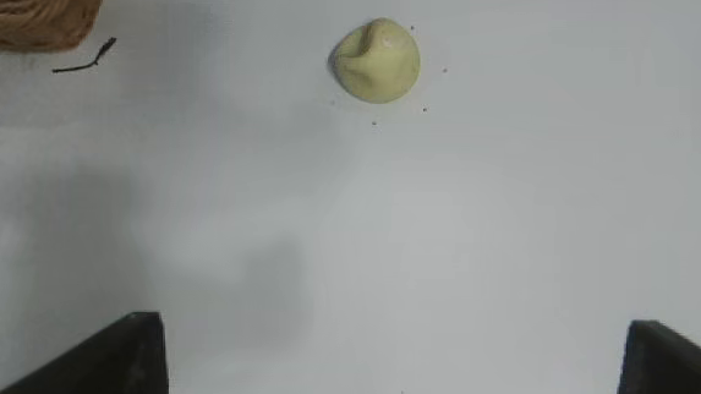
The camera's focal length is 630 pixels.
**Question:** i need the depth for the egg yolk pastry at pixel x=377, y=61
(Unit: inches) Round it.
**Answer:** 16 in

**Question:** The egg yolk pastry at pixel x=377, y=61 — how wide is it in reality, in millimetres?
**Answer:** 61 mm

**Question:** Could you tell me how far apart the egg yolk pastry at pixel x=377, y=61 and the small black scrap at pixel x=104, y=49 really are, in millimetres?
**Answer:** 200 mm

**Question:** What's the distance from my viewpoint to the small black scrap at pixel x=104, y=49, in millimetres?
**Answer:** 452 mm

